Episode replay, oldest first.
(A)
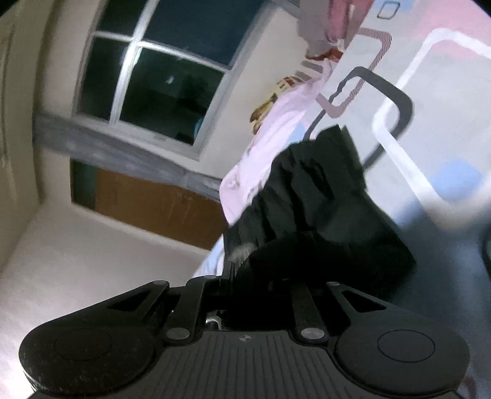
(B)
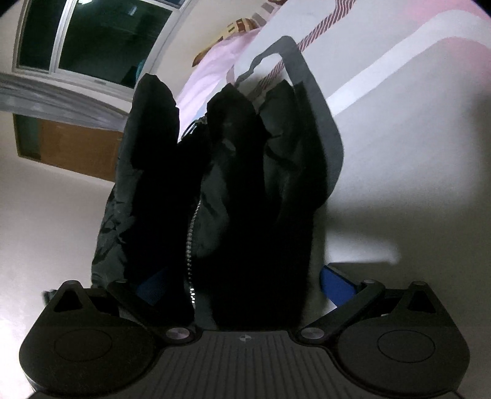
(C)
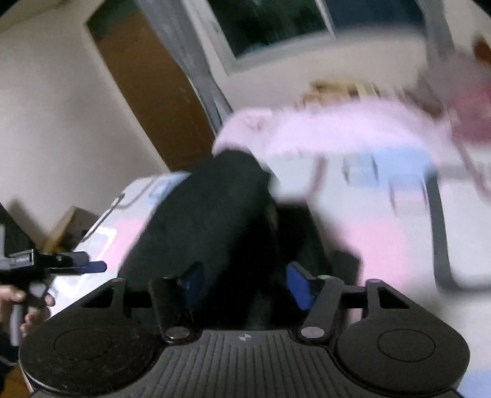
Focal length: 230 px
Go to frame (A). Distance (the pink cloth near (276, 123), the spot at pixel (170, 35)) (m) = 1.37
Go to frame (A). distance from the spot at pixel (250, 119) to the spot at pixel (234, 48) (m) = 0.62
